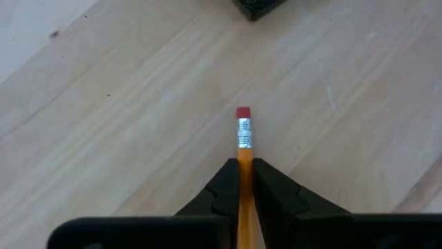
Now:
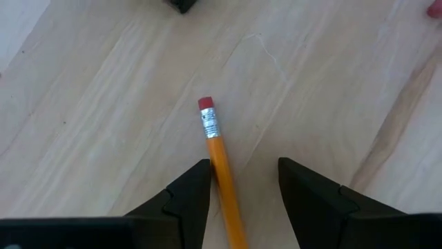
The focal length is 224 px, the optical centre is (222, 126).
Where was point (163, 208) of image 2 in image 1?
on the gripper
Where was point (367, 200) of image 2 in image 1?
on the gripper
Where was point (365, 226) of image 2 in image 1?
on the gripper
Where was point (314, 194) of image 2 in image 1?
on the gripper
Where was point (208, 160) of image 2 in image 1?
on the gripper
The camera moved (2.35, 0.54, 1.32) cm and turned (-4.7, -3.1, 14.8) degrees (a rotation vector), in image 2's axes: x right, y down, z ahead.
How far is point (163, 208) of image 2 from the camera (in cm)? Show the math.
Match in image 1: it moves with the camera, so can't triangulate
Estimated depth ≈ 6.0 cm
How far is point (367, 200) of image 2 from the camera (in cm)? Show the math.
Match in image 1: it moves with the camera, so can't triangulate
Estimated depth ≈ 6.2 cm
